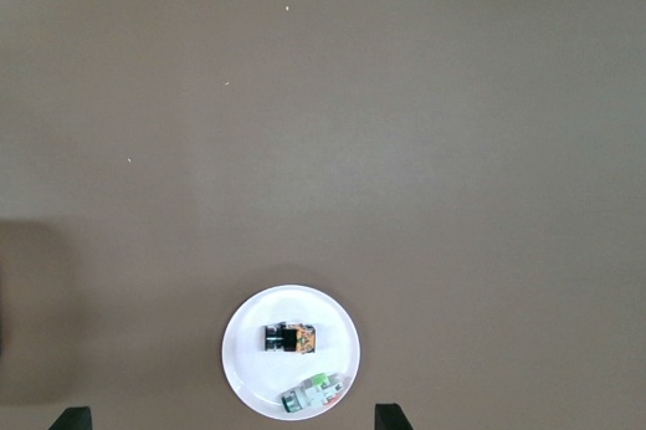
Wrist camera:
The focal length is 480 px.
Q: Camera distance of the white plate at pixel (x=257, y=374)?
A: 0.662m
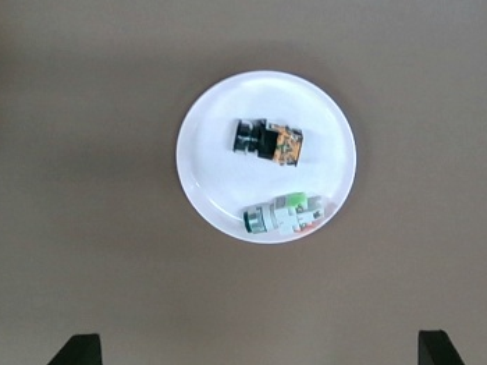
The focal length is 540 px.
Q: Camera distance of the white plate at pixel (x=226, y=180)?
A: 0.575m
